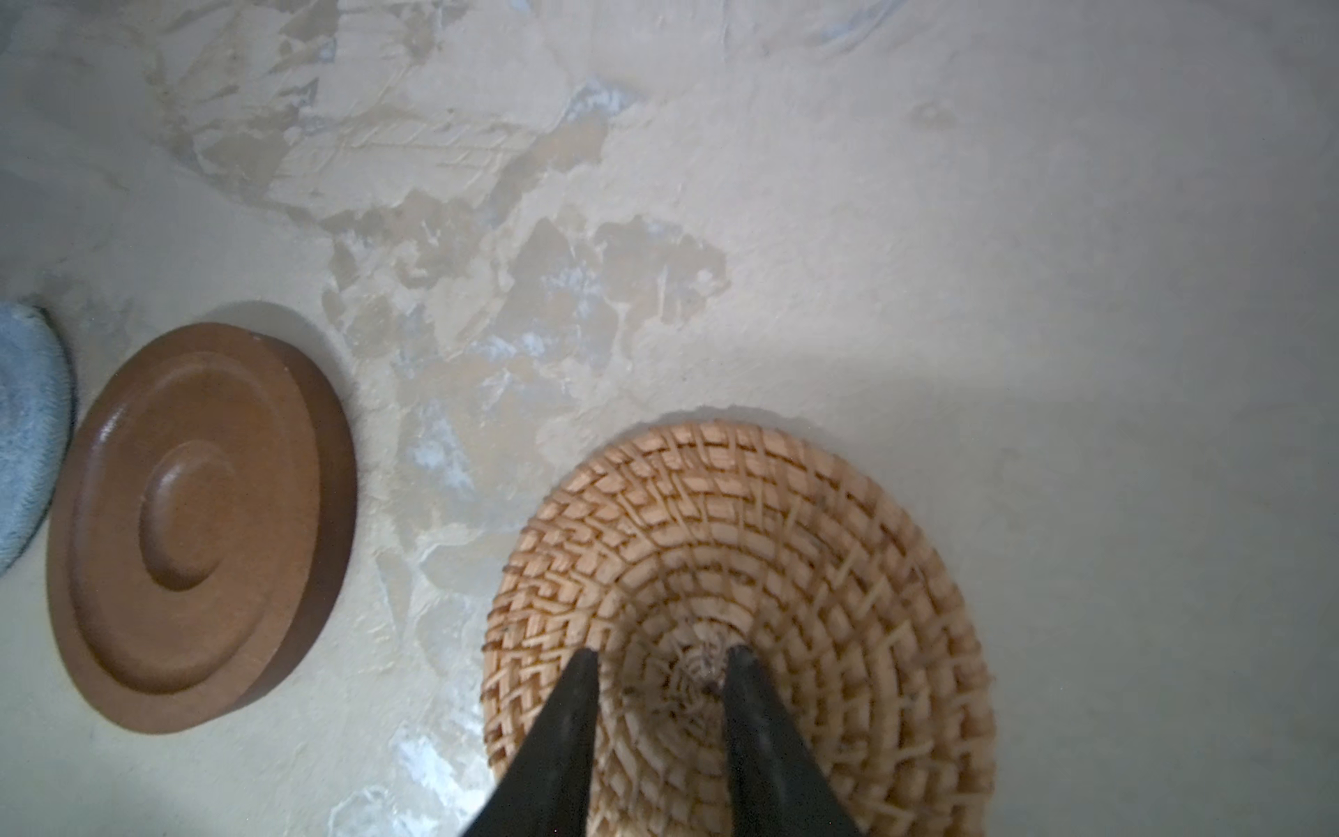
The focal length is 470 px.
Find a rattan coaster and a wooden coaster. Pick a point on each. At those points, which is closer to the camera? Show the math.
Rattan coaster: pixel (713, 536), depth ≈ 10.1 cm
Wooden coaster: pixel (206, 486), depth ≈ 14.1 cm
Comparison: 10.1 < 14.1
Closer: rattan coaster
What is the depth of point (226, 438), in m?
0.139
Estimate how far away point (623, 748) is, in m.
0.101
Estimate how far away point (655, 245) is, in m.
0.121
